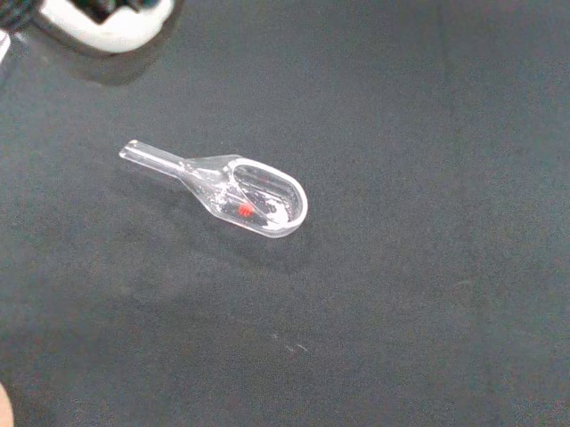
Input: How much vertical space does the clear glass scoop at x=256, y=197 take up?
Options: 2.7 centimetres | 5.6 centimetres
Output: 2.7 centimetres
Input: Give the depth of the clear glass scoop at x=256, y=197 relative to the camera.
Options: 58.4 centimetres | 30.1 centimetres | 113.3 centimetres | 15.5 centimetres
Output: 30.1 centimetres
